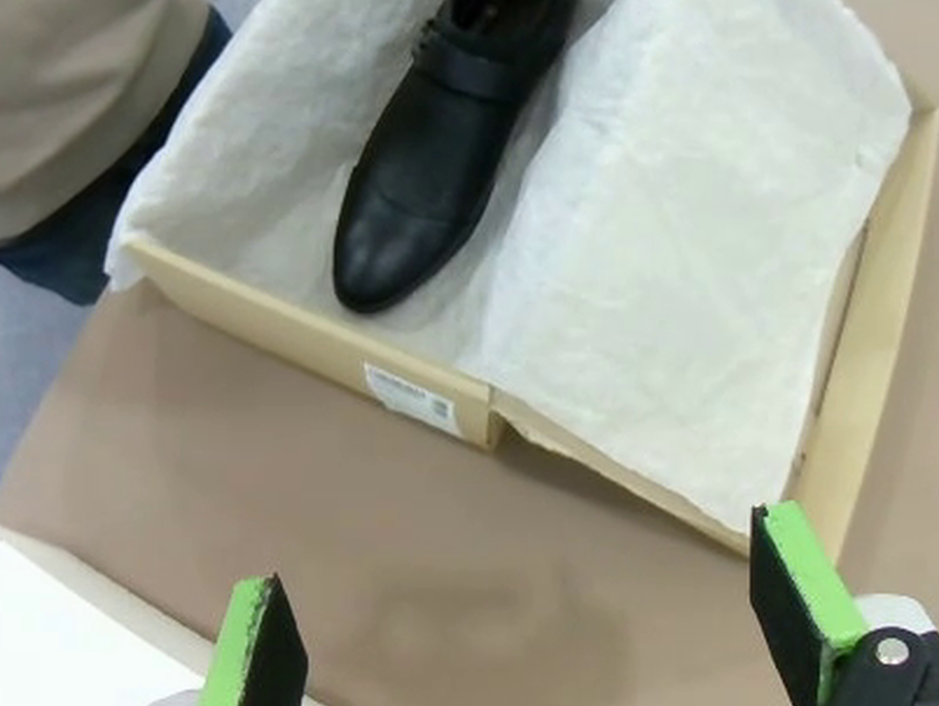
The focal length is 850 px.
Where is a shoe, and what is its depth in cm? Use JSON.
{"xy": [428, 169], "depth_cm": 50.1}
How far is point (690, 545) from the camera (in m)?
0.465
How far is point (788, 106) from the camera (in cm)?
49.2
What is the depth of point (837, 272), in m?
0.499
